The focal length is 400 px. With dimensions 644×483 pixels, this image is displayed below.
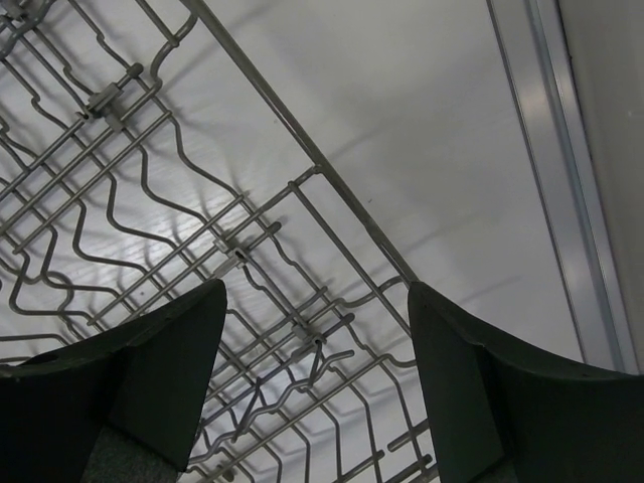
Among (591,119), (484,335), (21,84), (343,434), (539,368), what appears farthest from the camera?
(343,434)

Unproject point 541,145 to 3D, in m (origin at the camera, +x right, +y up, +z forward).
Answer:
(0.149, 0.066, 0.277)

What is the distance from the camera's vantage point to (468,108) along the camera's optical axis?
268 millimetres

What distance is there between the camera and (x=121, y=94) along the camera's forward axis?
9.97 inches

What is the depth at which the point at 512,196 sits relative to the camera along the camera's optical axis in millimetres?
283

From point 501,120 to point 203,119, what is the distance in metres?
0.202

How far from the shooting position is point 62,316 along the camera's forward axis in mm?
287

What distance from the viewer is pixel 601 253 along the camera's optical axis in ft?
0.984

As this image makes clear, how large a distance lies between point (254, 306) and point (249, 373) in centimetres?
5.5

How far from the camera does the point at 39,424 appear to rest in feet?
0.186

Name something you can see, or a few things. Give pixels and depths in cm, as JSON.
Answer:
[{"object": "metal rail", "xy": [574, 201], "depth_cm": 28.8}]

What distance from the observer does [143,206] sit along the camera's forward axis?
27.2 cm

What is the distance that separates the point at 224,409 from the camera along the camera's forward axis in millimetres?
306

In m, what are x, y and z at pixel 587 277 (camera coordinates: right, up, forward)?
(0.198, -0.030, 0.302)

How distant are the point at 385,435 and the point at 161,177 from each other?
10.45 inches

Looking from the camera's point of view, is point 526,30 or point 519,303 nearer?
point 526,30

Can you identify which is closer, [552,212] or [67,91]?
[67,91]

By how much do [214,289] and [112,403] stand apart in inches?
2.51
